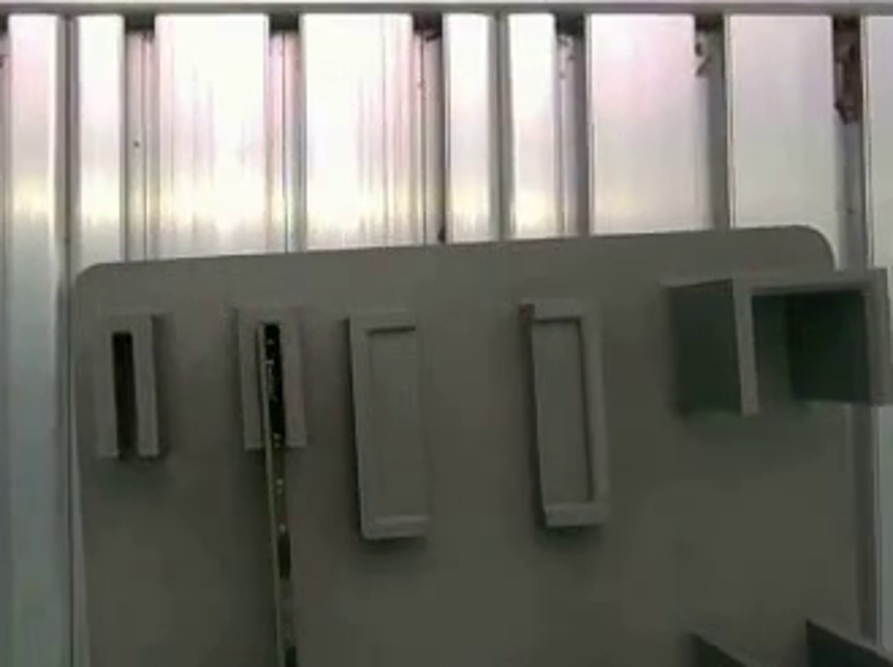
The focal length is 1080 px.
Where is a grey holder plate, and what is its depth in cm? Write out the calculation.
Location: (574, 486)
Endpoints: (91, 616), (860, 569)
Size in the image = sqrt((860 - 91)**2 + (616 - 569)**2) = 770 px
Physical size ~ 20.7 cm
Distance from the camera = focal length * physical size / size in the image = 1080 * 20.7 / 770 = 29.0 cm
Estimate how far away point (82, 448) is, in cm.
28.3
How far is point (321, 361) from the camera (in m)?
0.283
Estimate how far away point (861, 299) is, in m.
0.257
